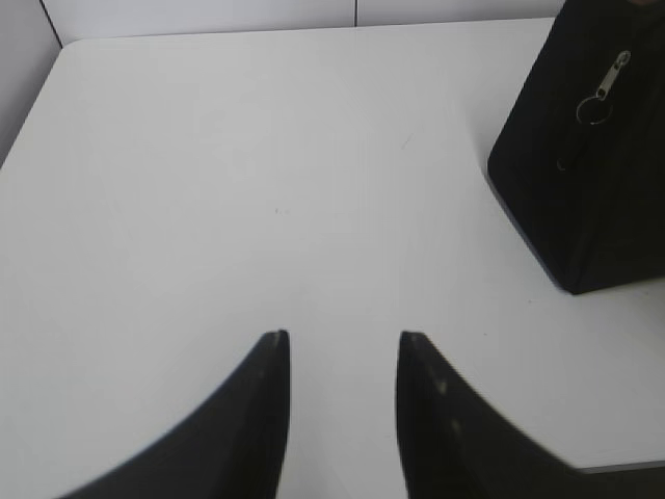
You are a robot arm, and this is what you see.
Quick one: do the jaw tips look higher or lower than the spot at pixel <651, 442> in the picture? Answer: Higher
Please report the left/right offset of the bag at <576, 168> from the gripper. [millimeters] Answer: 165 millimeters to the right
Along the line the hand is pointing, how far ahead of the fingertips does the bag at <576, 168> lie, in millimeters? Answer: Approx. 254 millimeters
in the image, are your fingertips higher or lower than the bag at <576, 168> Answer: Lower
